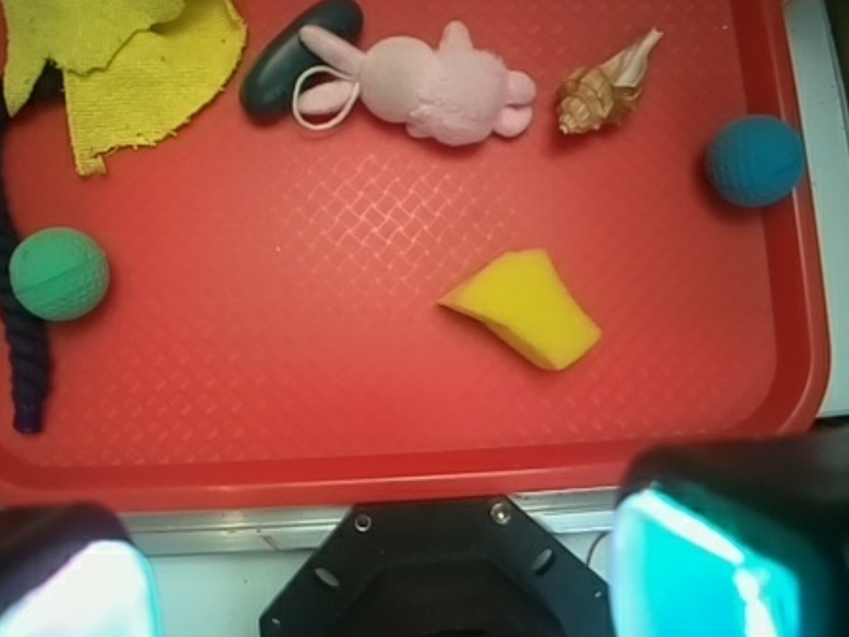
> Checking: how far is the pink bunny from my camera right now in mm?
About 263mm from the camera.
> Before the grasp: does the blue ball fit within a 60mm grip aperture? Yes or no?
yes
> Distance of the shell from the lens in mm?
265mm or so.
